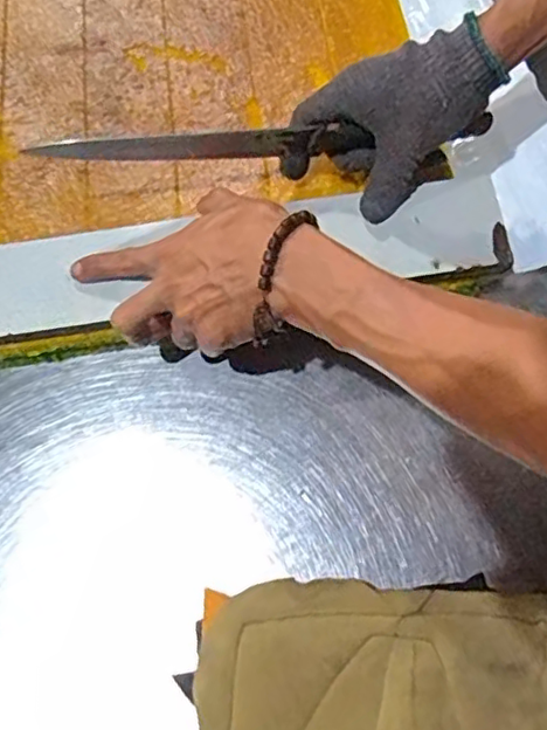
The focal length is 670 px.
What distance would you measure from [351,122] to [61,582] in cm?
37.4

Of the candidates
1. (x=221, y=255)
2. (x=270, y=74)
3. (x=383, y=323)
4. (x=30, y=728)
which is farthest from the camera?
(x=270, y=74)

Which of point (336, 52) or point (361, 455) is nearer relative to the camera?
point (361, 455)

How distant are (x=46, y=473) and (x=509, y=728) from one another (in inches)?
13.28

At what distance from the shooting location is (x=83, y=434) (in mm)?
499

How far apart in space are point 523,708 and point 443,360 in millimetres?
227

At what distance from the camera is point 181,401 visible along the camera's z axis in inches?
19.75

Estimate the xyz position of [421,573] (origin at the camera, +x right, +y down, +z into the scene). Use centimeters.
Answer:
(9.6, 13.4, 45.7)

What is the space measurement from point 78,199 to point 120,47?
16.2 centimetres

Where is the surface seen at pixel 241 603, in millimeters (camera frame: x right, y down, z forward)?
(-21, 152, 454)

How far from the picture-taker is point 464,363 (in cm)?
33.3

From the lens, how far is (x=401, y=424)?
0.492 metres

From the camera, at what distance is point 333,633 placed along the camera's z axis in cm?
44.0

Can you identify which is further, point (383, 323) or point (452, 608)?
point (452, 608)

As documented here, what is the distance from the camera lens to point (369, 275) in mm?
359

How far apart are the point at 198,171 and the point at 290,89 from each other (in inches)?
4.37

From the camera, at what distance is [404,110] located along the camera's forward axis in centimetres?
42.6

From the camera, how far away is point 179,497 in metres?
0.483

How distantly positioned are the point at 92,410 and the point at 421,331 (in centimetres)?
26.8

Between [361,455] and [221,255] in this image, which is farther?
[361,455]

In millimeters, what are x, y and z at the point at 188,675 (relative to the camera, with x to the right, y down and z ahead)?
(-54, 195, 449)

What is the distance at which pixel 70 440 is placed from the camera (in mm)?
498

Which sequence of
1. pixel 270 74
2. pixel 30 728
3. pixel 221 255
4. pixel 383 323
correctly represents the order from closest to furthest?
1. pixel 383 323
2. pixel 221 255
3. pixel 30 728
4. pixel 270 74
